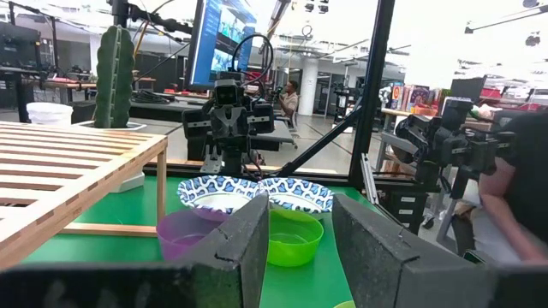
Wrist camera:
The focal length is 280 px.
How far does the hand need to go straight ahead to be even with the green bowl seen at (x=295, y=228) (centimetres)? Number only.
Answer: 33.8
